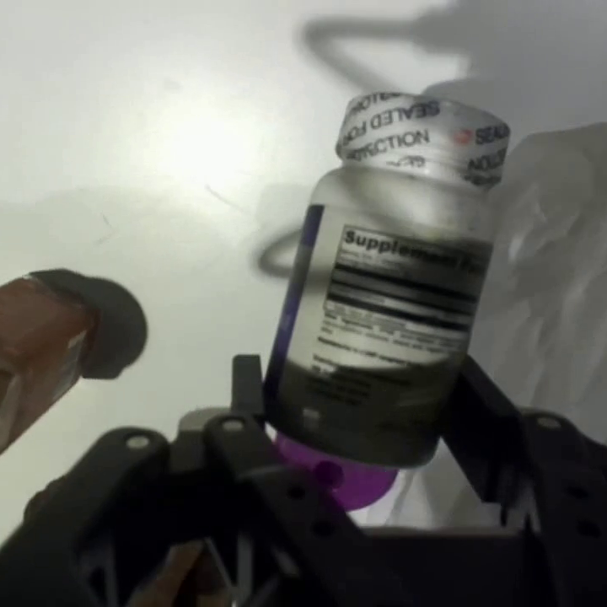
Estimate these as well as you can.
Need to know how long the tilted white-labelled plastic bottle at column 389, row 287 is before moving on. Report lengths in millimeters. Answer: 84mm
